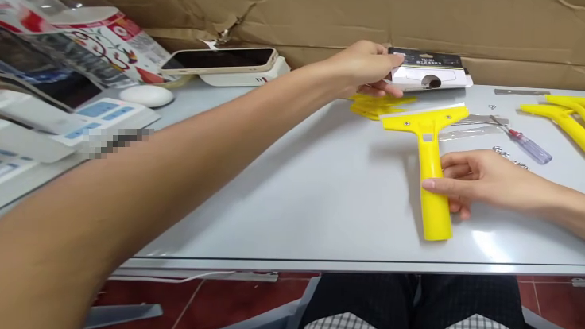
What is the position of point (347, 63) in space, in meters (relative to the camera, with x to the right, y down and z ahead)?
(0.049, -0.141, 0.278)

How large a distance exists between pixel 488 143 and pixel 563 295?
3.361 ft

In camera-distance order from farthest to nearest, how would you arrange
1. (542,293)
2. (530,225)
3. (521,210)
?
(542,293) > (530,225) > (521,210)

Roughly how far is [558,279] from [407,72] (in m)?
1.133

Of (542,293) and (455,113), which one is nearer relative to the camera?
(455,113)

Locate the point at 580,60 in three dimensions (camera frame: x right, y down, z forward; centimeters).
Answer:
(41.1, -22.7, 24.4)

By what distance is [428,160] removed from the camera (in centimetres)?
24.2

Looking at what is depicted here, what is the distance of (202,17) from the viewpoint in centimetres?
50.5

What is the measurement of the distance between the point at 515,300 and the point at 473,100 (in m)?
0.496

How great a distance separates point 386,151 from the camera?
0.329 metres

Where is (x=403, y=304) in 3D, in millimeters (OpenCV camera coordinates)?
(192, 368, 481)

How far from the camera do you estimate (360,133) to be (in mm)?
363

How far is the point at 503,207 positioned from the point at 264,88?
10.03 inches

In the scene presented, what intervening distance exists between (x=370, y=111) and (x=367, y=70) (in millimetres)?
110

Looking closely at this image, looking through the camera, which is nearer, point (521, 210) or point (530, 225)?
point (521, 210)

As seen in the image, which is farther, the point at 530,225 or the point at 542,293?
the point at 542,293

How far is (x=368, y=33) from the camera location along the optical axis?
0.400 m

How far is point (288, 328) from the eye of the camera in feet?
1.964

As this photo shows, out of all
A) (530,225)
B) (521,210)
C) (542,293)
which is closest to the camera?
(521,210)

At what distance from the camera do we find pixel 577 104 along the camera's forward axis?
237mm

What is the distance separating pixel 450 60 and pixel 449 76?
36 mm

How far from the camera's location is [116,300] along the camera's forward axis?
126.3 centimetres

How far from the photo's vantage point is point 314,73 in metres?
0.275
